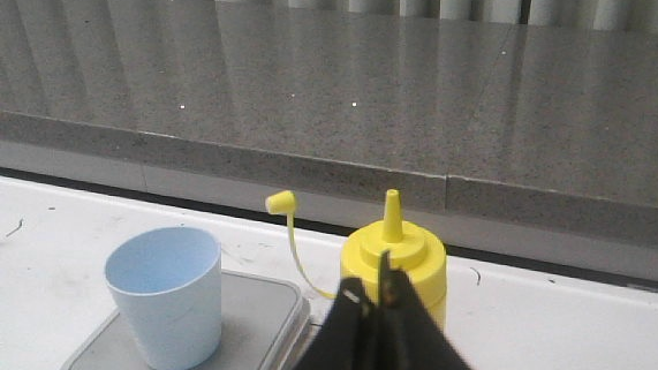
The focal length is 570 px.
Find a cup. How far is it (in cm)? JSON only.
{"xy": [163, 274], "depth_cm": 41.6}
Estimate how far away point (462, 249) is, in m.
0.595
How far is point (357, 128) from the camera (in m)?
0.648
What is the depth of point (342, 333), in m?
0.089
